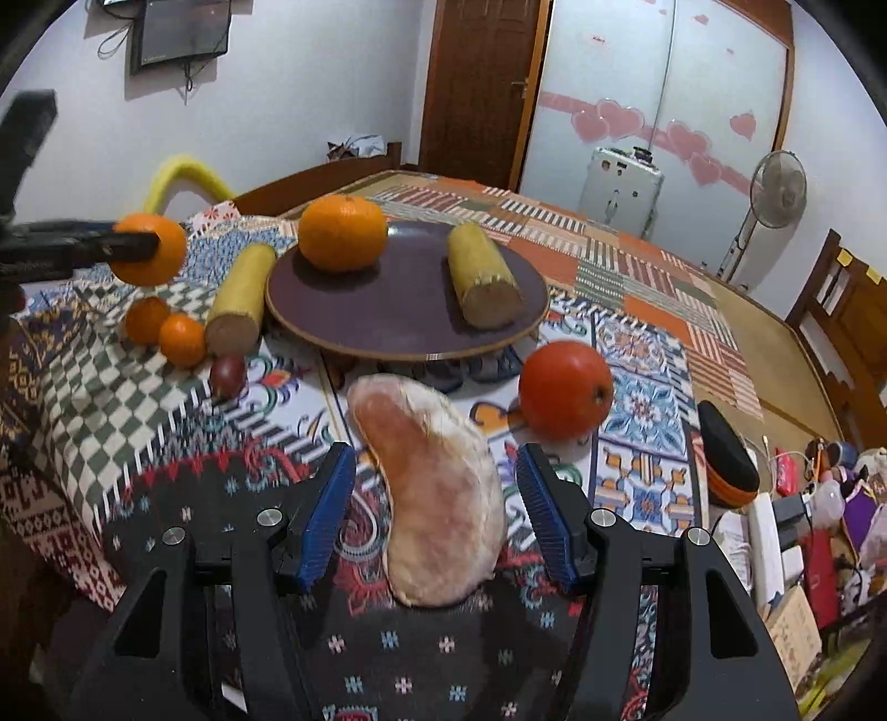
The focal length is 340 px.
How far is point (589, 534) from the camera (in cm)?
6.9
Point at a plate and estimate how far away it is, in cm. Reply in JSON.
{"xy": [398, 309], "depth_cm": 22.1}
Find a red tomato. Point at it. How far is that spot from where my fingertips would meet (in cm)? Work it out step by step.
Where the fingertips would meet: pixel (436, 463), depth ≈ 12.9 cm
Red tomato: pixel (565, 389), depth ≈ 14.5 cm
Forward = object depth − fingertip depth = 14.5 − 12.9 = 1.6 cm
Right of the fingertips ≈ 5.7 cm
Down from the fingertips ≈ -2.7 cm
Distance = √(forward² + right² + down²) = √(1.6² + 5.7² + (-2.7)²) = 6.5 cm
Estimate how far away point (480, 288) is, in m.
0.187
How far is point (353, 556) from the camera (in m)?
0.113
